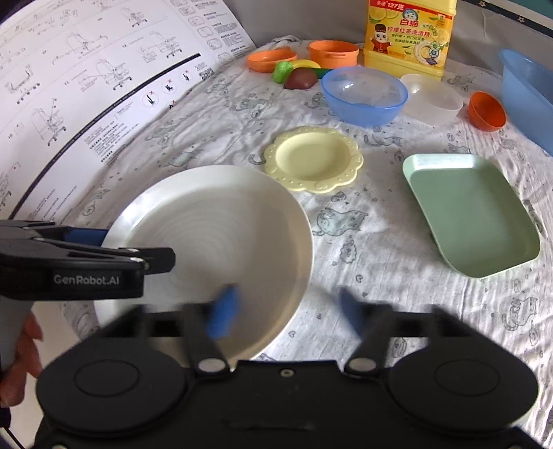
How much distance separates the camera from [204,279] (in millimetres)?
186

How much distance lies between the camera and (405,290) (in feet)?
0.56

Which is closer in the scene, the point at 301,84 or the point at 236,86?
the point at 301,84

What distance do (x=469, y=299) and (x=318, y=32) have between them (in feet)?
2.04

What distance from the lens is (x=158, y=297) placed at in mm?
178

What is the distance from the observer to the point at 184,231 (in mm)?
212

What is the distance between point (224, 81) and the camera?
39.4 centimetres

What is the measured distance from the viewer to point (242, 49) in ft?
1.79

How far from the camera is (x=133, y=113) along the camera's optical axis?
1.164ft

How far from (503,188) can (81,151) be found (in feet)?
1.91

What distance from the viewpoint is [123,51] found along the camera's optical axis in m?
0.33

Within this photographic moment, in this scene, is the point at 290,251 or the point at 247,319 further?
the point at 290,251

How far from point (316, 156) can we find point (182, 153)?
0.511 feet

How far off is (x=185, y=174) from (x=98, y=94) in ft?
0.98

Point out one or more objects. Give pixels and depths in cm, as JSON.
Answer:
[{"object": "white plate", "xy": [221, 235], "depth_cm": 20.5}, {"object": "patterned cloth", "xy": [363, 242], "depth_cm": 19.7}, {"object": "yellow plate", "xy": [313, 159], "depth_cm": 25.3}, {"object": "table", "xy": [381, 273], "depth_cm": 18.1}, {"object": "soap bottle", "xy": [408, 35], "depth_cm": 28.9}]

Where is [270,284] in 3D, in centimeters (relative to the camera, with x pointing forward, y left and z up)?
(16.9, 1.1, -3.7)

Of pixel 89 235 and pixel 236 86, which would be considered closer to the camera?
pixel 89 235

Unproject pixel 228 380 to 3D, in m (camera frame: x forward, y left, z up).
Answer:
(0.051, 0.013, -0.035)
